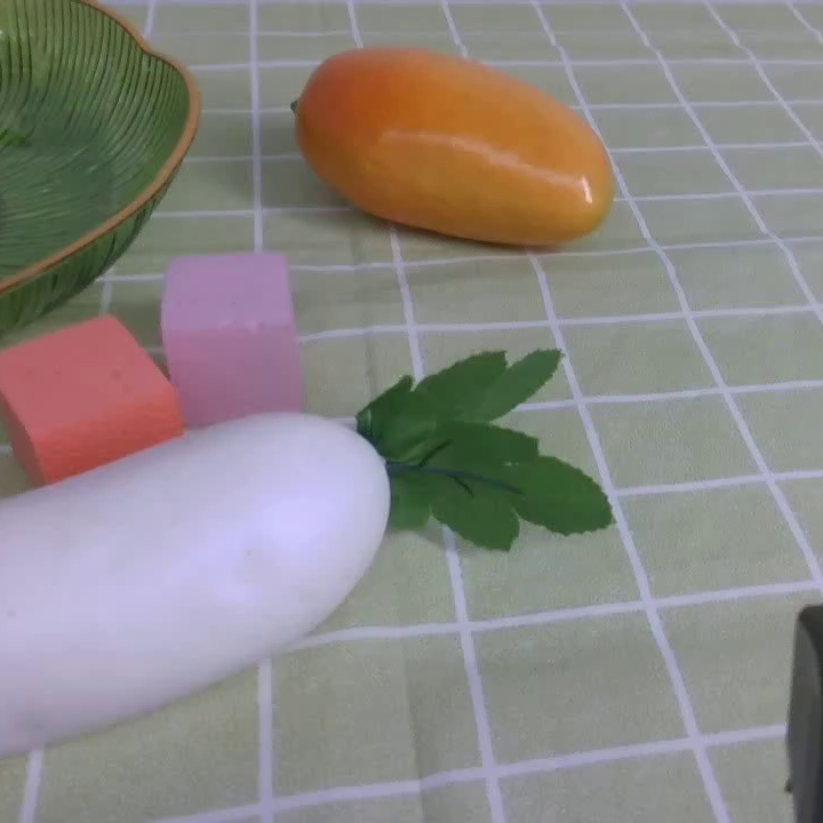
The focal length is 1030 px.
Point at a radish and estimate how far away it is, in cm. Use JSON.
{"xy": [85, 589], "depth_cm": 20.0}
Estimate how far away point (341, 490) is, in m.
0.230
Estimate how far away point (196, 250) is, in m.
0.368
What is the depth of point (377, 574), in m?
0.268
